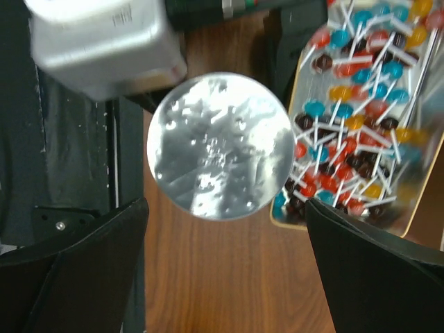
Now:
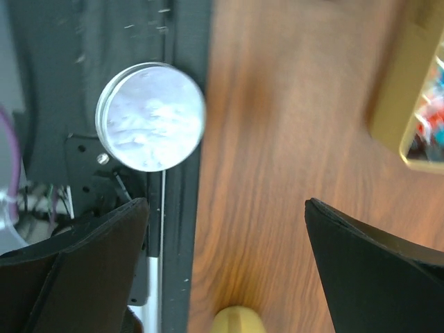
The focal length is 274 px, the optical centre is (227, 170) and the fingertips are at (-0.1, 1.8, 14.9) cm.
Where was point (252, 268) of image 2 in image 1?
[198, 320]
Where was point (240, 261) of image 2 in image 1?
[187, 313]
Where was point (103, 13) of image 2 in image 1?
[60, 118]
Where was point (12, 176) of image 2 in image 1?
out of view
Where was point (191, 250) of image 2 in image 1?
[143, 304]
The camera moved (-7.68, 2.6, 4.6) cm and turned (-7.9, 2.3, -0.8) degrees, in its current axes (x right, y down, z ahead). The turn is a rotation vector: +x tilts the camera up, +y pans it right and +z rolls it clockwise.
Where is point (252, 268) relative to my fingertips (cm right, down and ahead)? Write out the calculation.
Same point in image 1: (198, 320)
Lens distortion: small
Without the rotation = (198, 320) rotated by (7.9, -2.3, 0.8) degrees = (187, 274)
Parallax in x = 187 - 252 = -65 px
Pixels from centre = 187 - 227 = -40 px
Depth = (focal length · move right - pixels from centre · move ahead) / parallax = (274 · (-7.68) - (-40) · 4.6) / (-65) = (-2104.32 - (-184)) / (-65) = -1920.32 / (-65) = 29.5 cm
Right of the camera = (x - centre x) · depth / focal length = (252 - 227) · 29.5 / 274 = 2.7 cm
Down from the camera = (y - centre y) · depth / focal length = (268 - 170) · 29.5 / 274 = 10.6 cm
From the fingertips = (right, down, depth) - fingertips = (2.7, 10.6, 29.5) - (-0.1, 1.8, 14.9) = (2.8, 8.8, 14.6) cm
Between the fingers? no
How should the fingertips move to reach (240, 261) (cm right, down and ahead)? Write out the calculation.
Same point in image 1: (187, 313)
Lens distortion: small
Without the rotation = (187, 313) rotated by (7.9, -2.3, 0.8) degrees = (177, 268)
Parallax in x = 177 - 240 = -63 px
Pixels from centre = 177 - 227 = -50 px
Depth = (focal length · move right - pixels from centre · move ahead) / parallax = (274 · (-7.68) - (-50) · 4.6) / (-63) = (-2104.32 - (-230)) / (-63) = -1874.32 / (-63) = 29.8 cm
Right of the camera = (x - centre x) · depth / focal length = (240 - 227) · 29.8 / 274 = 1.4 cm
Down from the camera = (y - centre y) · depth / focal length = (261 - 170) · 29.8 / 274 = 9.9 cm
From the fingertips = (right, down, depth) - fingertips = (1.4, 9.9, 29.8) - (-0.1, 1.8, 14.9) = (1.5, 8.1, 14.9) cm
Between the fingers? no
